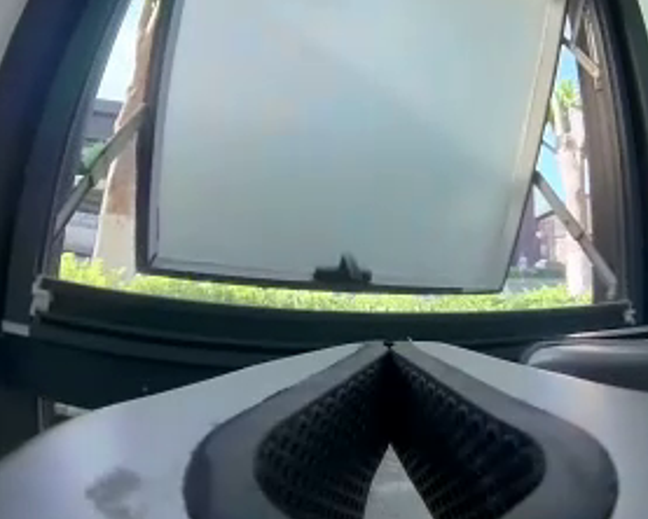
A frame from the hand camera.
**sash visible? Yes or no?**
Yes

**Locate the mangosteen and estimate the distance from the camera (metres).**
Mangosteen not visible

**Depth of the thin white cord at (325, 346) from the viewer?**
Thin white cord not visible

